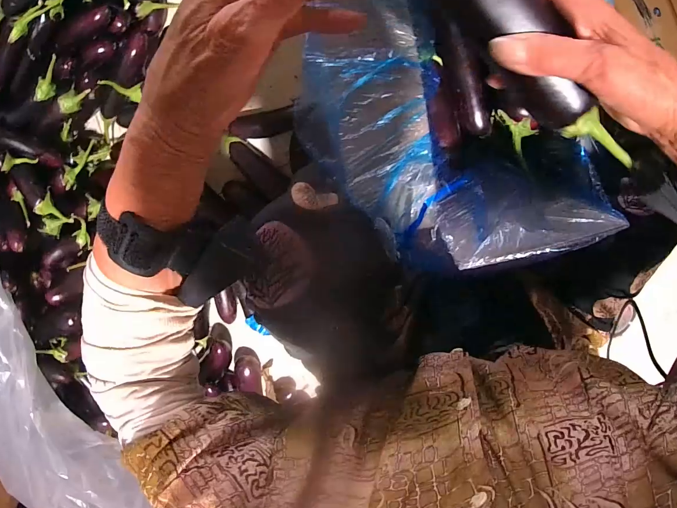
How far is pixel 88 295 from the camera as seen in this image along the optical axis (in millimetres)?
196

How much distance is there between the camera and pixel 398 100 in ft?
0.997

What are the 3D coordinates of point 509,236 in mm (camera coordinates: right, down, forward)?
(140, -10, 270)

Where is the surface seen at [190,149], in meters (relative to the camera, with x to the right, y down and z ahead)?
(-0.075, -0.051, 0.164)

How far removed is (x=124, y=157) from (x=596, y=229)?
0.358 m

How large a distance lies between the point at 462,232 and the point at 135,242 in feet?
0.805

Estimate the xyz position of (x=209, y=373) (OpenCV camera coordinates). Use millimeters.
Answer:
(-302, 293, 782)

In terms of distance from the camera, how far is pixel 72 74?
1.523 ft

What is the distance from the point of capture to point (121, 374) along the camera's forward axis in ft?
0.691

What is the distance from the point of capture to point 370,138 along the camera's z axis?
31.6 centimetres

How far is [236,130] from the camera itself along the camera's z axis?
1.922ft

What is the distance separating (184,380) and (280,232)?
14.2 centimetres

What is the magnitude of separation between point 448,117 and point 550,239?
22.0 cm

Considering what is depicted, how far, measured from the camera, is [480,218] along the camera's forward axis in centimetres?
31.3

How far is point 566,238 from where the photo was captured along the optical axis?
26.1 centimetres

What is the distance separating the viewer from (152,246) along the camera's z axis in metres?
0.180
